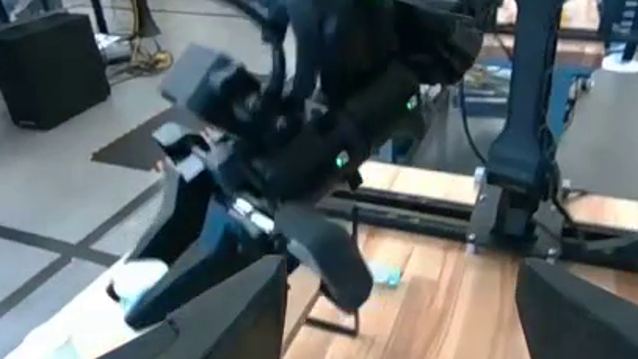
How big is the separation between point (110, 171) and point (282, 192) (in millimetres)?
2802

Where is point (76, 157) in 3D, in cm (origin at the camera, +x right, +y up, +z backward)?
(-137.4, 12.3, -302.3)

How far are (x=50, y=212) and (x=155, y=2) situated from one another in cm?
357.5

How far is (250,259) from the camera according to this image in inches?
10.79

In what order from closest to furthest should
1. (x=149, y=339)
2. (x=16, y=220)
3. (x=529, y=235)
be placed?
(x=149, y=339) → (x=529, y=235) → (x=16, y=220)

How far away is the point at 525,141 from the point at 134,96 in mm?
3566

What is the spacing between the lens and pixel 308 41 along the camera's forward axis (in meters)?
0.268

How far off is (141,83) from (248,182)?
156.71 inches

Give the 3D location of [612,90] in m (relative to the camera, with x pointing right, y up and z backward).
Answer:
(1.984, 0.607, -3.270)

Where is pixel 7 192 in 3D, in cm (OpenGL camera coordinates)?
(-158.7, -6.7, -273.4)

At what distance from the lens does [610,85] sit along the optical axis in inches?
130.86

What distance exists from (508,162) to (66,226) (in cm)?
227.6

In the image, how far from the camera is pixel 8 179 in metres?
2.830

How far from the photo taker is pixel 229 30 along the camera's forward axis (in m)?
4.604

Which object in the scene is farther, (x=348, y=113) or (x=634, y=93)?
(x=634, y=93)

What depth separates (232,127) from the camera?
262 mm

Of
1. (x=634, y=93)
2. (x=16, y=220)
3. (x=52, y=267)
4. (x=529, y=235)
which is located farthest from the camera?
(x=634, y=93)

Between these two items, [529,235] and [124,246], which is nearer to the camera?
[529,235]

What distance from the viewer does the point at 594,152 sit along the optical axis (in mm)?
2562

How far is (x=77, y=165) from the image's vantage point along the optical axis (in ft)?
9.608

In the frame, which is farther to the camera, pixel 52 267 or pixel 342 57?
pixel 52 267

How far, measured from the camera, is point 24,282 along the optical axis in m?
2.096

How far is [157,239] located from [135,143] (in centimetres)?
300.5
